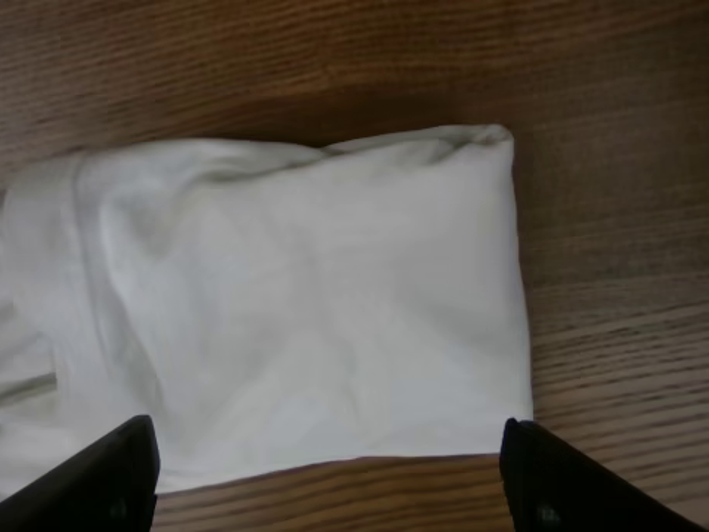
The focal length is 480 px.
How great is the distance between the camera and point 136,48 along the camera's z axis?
7.30 inches

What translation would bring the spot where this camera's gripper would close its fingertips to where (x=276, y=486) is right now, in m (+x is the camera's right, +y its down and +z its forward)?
(-0.036, 0.076, 0.144)

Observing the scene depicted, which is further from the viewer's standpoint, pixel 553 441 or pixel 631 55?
pixel 631 55

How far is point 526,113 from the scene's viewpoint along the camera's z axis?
19.6 centimetres

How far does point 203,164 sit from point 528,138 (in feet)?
0.432

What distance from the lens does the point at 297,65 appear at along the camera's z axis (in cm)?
18.9

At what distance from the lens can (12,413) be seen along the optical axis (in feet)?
0.705

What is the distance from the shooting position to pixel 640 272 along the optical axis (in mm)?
214

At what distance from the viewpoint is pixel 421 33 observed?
18.7 cm

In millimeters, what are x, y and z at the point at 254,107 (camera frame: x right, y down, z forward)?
(-40, -64, 192)

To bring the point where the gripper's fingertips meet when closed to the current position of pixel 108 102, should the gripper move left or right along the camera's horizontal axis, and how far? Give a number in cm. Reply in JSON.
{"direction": "left", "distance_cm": 9.7}

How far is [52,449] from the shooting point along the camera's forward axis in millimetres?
221

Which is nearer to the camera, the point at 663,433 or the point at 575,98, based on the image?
the point at 575,98

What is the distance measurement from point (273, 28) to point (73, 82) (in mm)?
84

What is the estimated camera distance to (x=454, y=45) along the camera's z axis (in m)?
0.188

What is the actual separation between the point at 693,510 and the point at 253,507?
224mm

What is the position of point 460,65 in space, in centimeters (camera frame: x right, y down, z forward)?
(4.2, -7.9, 19.0)

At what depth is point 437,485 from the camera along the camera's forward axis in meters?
0.240

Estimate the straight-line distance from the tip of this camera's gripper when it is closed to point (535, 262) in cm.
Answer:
14.7

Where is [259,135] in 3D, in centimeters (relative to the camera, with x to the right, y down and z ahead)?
(-3.9, -5.4, 19.5)

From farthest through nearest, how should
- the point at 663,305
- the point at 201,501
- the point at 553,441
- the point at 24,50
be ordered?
the point at 201,501 > the point at 663,305 > the point at 24,50 > the point at 553,441

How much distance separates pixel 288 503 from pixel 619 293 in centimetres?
18.8

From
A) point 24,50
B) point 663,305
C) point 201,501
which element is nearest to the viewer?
point 24,50

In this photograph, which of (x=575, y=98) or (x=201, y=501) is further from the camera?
(x=201, y=501)

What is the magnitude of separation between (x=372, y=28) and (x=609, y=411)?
0.667ft

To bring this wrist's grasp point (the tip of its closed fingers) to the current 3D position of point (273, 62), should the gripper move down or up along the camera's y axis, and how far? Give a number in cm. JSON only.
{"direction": "up", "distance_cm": 11.5}

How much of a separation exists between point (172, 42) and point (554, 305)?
0.195 m
